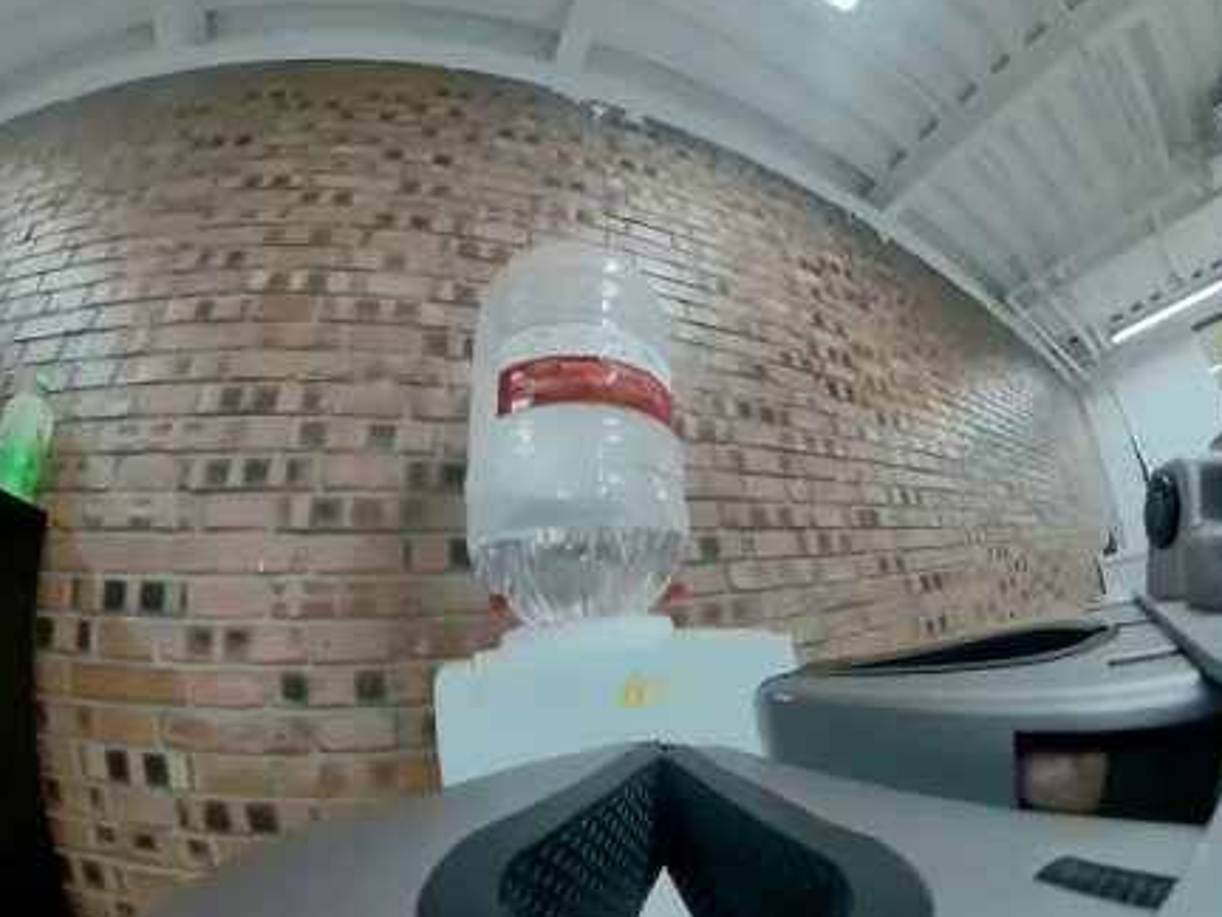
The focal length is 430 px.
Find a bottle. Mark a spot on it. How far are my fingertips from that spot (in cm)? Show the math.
Where the fingertips would meet: pixel (700, 715), depth ≈ 11.0 cm
Bottle: pixel (578, 519), depth ≈ 36.9 cm
Ahead = object depth - fingertip depth = 36.9 - 11.0 = 25.9 cm
Right of the fingertips ≈ -8.9 cm
Down from the fingertips ≈ -5.3 cm
Distance = √(ahead² + right² + down²) = √(25.9² + (-8.9)² + (-5.3)²) = 27.9 cm
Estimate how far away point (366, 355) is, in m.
0.584
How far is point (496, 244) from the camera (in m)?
0.744
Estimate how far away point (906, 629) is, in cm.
98.1
